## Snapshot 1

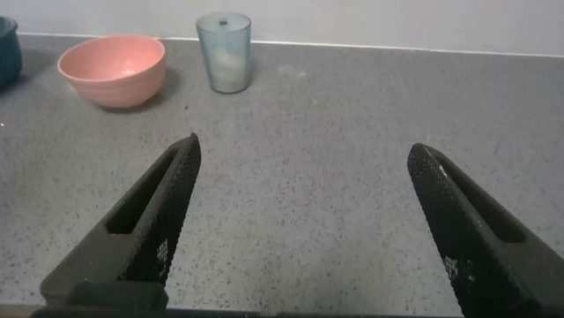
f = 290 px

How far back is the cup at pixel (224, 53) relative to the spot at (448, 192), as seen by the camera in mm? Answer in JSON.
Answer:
{"estimate_mm": 343}
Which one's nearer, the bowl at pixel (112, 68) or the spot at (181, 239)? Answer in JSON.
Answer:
{"estimate": "spot at (181, 239)"}
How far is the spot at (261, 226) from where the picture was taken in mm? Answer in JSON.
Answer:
{"estimate_mm": 312}
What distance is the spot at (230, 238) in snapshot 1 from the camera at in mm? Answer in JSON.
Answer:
{"estimate_mm": 302}
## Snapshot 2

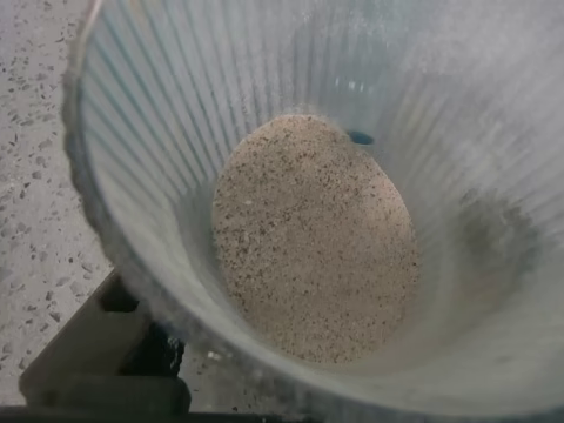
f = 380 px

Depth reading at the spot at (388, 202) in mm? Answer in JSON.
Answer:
{"estimate_mm": 152}
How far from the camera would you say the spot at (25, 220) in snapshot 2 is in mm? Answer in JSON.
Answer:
{"estimate_mm": 152}
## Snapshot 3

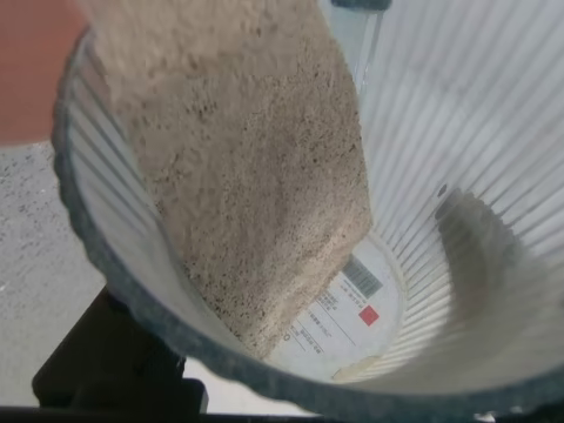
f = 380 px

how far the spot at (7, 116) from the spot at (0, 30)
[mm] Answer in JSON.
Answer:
{"estimate_mm": 28}
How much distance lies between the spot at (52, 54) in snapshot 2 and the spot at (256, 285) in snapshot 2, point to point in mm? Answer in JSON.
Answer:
{"estimate_mm": 147}
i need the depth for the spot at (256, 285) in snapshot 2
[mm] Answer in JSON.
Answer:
{"estimate_mm": 138}
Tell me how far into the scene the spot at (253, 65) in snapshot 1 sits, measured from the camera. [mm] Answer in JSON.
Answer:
{"estimate_mm": 567}
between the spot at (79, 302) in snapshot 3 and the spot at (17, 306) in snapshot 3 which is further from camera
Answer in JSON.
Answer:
{"estimate": "spot at (79, 302) in snapshot 3"}
